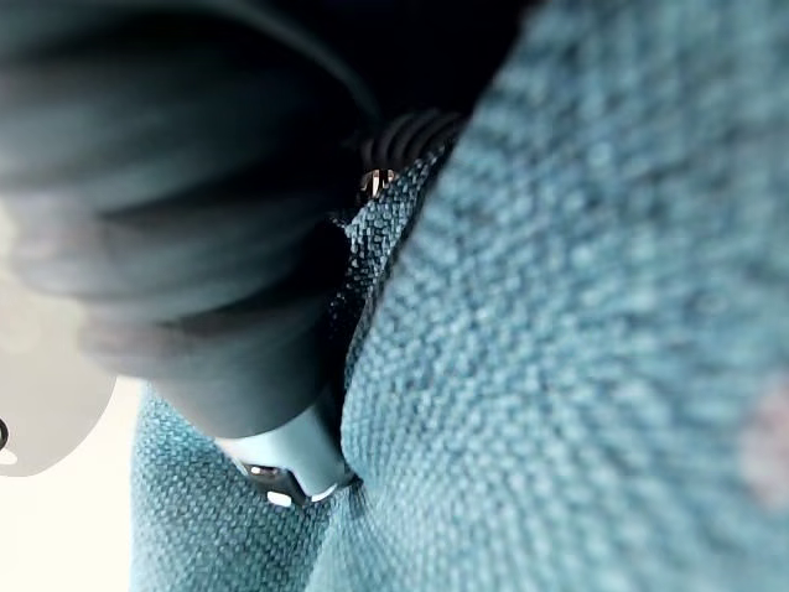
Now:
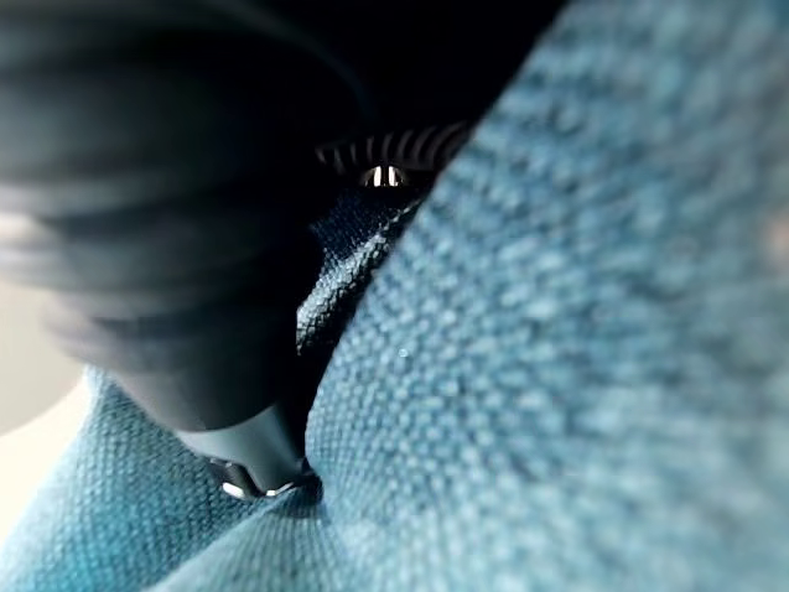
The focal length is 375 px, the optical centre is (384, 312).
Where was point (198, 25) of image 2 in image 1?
on the gripper
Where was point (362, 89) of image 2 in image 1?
on the gripper
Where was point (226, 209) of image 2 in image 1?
on the gripper
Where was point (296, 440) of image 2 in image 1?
on the gripper
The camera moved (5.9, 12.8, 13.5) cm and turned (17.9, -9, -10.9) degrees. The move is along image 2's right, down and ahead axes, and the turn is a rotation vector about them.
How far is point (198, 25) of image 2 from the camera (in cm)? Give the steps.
Same point in image 1: it moves with the camera, so can't triangulate
Depth ≈ 3.0 cm
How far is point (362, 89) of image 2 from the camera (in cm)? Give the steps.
Same point in image 1: it moves with the camera, so can't triangulate
Depth ≈ 4.2 cm
